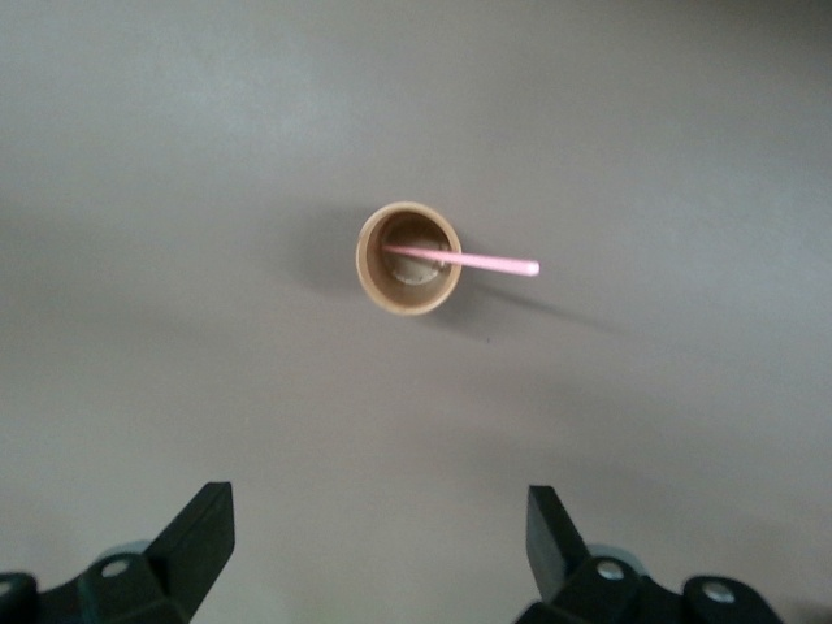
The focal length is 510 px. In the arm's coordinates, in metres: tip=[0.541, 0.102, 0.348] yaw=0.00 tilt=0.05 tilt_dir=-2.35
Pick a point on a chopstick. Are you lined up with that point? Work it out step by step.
Chopstick: pixel (469, 261)
Spot straight below the gripper: (418, 319)
Error right in the picture ≈ 0.041 m
Error up in the picture ≈ 0.066 m
Picture right, in the arm's axes = (cos(yaw), sin(yaw)) = (cos(0.00), sin(0.00)) = (1.000, 0.000)
Picture up, in the arm's axes = (-sin(yaw), cos(yaw)) = (0.000, 1.000)
Move = error right · picture right + error up · picture up = 0.041 · (1.000, 0.000) + 0.066 · (0.000, 1.000) = (0.041, 0.066) m
Target = tip + move = (0.541, 0.102) + (0.041, 0.066) = (0.582, 0.168) m
Distance to move = √(0.041² + 0.066²) = 0.078 m
Lined up (within 0.02 m)? 0.078 ≥ 0.02, so no
